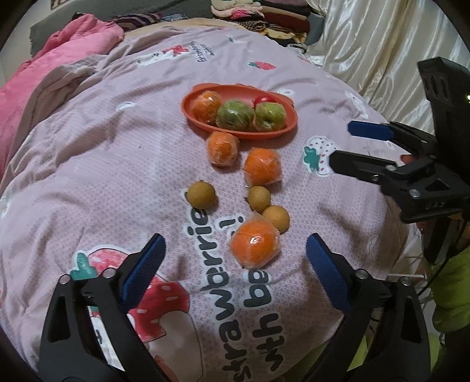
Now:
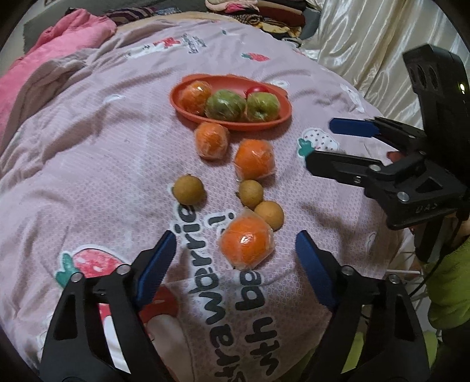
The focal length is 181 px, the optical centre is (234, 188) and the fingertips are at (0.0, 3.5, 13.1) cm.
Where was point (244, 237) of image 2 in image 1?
[253, 238]
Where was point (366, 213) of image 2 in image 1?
[368, 217]
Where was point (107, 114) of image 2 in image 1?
[120, 121]
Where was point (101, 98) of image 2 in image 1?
[114, 105]
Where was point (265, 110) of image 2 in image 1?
[272, 120]
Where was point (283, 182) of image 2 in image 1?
[290, 188]
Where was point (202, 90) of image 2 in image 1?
[212, 100]
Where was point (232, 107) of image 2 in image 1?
[241, 117]
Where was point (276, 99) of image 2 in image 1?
[283, 109]
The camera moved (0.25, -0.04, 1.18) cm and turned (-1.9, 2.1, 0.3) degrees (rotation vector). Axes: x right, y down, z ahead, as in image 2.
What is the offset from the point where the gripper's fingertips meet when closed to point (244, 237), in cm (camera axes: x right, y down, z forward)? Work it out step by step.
Match in image 1: (253, 238)
Lens distortion: small
Corrected for the turn = (253, 238) rotated by (1.9, -2.1, -0.3) degrees = (246, 231)
Shift in y = 231 − 237 = -6 px, too small to triangulate
Depth by eye ≈ 11.9 cm
Right of the camera ≈ 0.6 cm
Down from the camera ≈ 3.4 cm
Offset = (right, down, depth) − fingertips = (0.6, 3.4, 11.9) − (0.0, 3.5, 13.1) = (0.6, -0.1, -1.2) cm
Between the fingers? yes
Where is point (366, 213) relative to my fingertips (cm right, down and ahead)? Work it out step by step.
Match in image 1: (368, 217)
Lens distortion: too large to triangulate
Depth by eye ≈ 16.4 cm
Right of the camera ≈ 14.9 cm
Down from the camera ≈ 2.8 cm
Offset = (right, down, depth) − fingertips = (14.9, 2.8, 16.4) − (0.0, 3.5, 13.1) = (14.9, -0.7, 3.3) cm
Between the fingers? no
